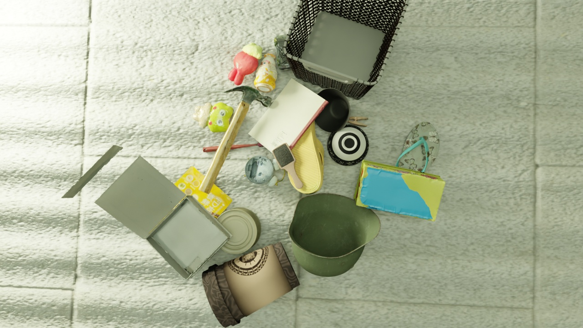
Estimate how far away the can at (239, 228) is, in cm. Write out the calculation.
Edges: (238, 207), (238, 253)
Actual size across the line of sight ≈ 13.2 cm
Size in pixels = 253 − 207 = 46 px
Focal length ≈ 420 px
Distance = focal length × actual size / size in pixels = 420 × 13.2 / 46 = 120.5 cm
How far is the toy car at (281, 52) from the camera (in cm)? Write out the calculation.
Edges: (279, 35), (284, 69)
Actual size across the line of sight ≈ 10.3 cm
Size in pixels = √((284 − 279)² + (69 − 35)²) = 34 px
Distance = focal length × actual size / size in pixels = 420 × 10.3 / 34 = 127.2 cm
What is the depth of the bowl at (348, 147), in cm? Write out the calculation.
Edges: (326, 145), (369, 145)
Actual size across the line of sight ≈ 12.0 cm
Size in pixels = 369 − 326 = 43 px
Distance = focal length × actual size / size in pixels = 420 × 12.0 / 43 = 117.2 cm
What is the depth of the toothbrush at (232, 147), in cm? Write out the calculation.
Edges: (202, 150), (260, 144)
Actual size across the line of sight ≈ 17.2 cm
Size in pixels = √((260 − 202)² + (150 − 144)²) = 58 px
Distance = focal length × actual size / size in pixels = 420 × 17.2 / 58 = 124.6 cm
